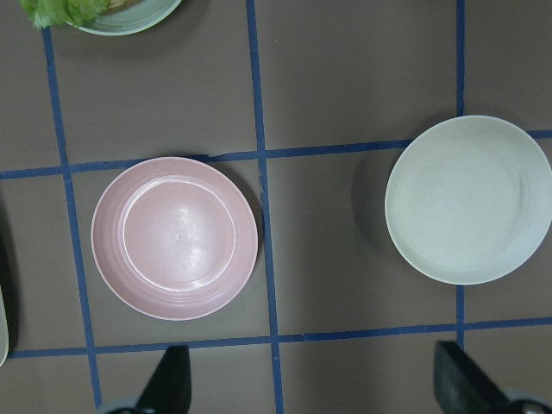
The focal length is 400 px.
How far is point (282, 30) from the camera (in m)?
0.469
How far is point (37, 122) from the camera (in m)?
0.486
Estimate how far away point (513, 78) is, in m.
0.476
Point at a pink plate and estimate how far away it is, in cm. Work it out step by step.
Position in the image: (175, 228)
Endpoints: (91, 238), (257, 238)
Span in the image = 257 − 91 = 166 px
Physical span ≈ 20.5 cm
Distance = focal length × physical span / span in the image = 400 × 20.5 / 166 = 49.4 cm
